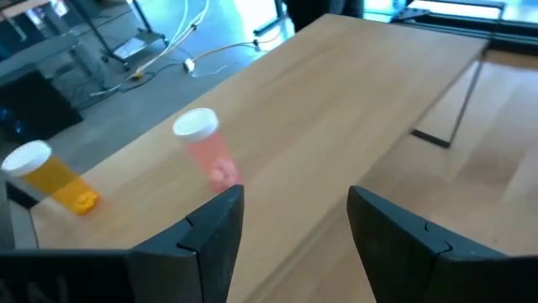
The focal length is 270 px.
For the small orange bottle at (30, 164), is its width over 2 in?
(A) No
(B) Yes
A
please estimate depth for the red-pink medicine bottle at (197, 123)
(A) 4.8 in
(B) 6.7 in
(C) 2.4 in
(D) 3.4 in
B
Camera distance of the small orange bottle at (30, 164)?
(A) 4.7 in
(B) 6.9 in
B
